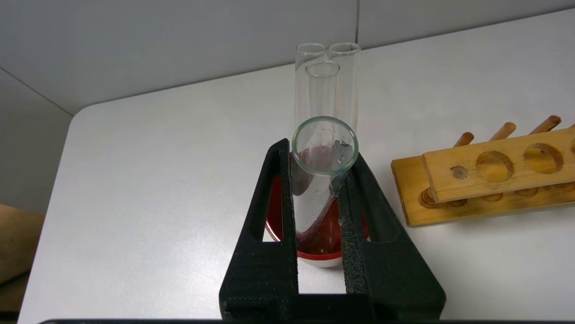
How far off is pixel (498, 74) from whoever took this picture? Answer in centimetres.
It's roughly 32.1 centimetres from the lens.
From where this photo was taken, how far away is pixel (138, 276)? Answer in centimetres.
I'd say 29.8 centimetres.
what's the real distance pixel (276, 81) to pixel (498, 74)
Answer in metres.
Around 0.248 metres.
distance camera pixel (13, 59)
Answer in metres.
0.334 metres or so.
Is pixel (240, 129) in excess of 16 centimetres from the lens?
Yes
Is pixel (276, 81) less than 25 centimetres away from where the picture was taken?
No
